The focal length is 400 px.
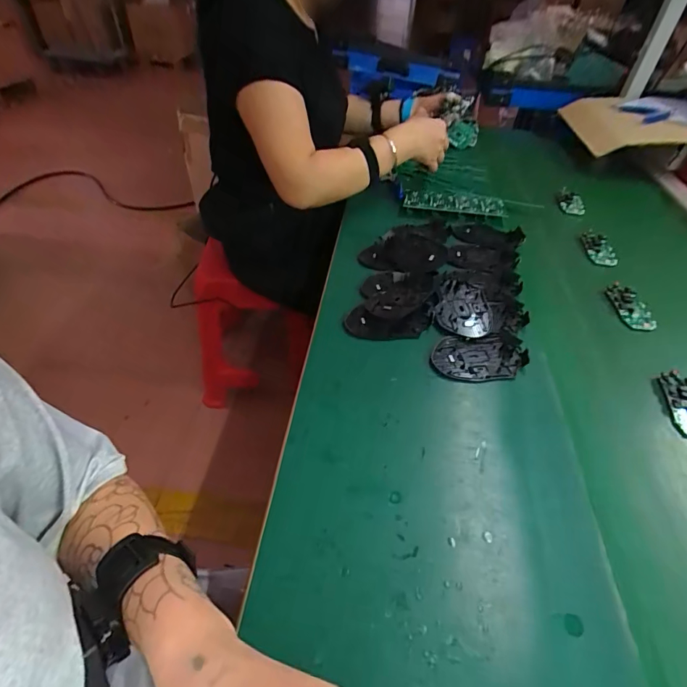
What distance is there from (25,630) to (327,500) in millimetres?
235

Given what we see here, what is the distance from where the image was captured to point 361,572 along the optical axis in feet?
1.088

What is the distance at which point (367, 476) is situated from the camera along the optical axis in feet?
1.301

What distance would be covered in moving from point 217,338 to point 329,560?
969 mm

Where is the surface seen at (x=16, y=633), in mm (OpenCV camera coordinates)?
(-149, 132, 185)

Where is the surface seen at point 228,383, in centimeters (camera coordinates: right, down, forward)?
(-35.7, 12.5, 125.8)

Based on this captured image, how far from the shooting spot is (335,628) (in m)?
0.307

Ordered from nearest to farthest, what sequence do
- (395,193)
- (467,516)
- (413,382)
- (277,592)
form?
(277,592) → (467,516) → (413,382) → (395,193)

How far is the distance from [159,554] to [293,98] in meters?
0.638

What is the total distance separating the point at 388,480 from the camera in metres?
0.392

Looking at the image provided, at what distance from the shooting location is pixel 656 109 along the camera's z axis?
0.959m

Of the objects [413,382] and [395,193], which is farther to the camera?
[395,193]

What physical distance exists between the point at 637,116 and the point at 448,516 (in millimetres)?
1071

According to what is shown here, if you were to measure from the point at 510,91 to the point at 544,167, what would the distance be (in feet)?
1.084

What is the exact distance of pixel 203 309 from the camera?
1164 mm

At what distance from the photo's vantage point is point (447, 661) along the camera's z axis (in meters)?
0.295

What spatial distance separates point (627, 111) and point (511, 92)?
418 millimetres

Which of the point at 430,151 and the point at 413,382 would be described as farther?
the point at 430,151

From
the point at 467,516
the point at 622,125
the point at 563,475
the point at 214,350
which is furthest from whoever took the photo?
the point at 214,350

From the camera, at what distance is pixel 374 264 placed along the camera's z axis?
2.125ft

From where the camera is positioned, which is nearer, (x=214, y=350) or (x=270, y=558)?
(x=270, y=558)

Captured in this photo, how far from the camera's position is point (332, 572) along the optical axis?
332mm

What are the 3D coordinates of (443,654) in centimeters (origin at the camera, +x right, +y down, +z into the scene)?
(7.4, 22.9, 29.7)
